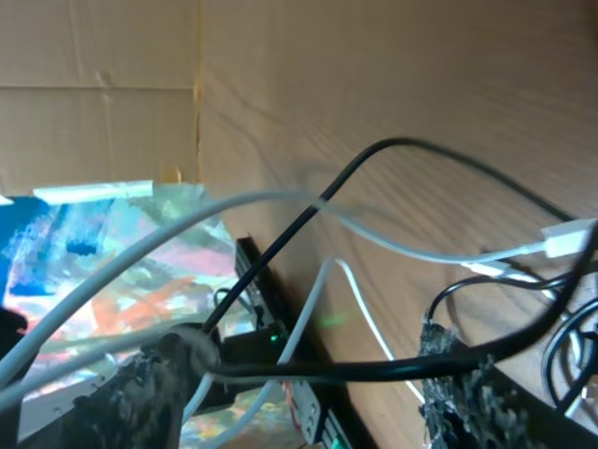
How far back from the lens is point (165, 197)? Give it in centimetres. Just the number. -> 93.0
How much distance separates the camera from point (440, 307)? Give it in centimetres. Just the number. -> 25.6
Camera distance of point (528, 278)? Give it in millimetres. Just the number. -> 199
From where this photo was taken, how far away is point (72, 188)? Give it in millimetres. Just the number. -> 839
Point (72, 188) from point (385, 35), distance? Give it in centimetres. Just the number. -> 78.1
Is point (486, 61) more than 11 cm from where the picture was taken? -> Yep.
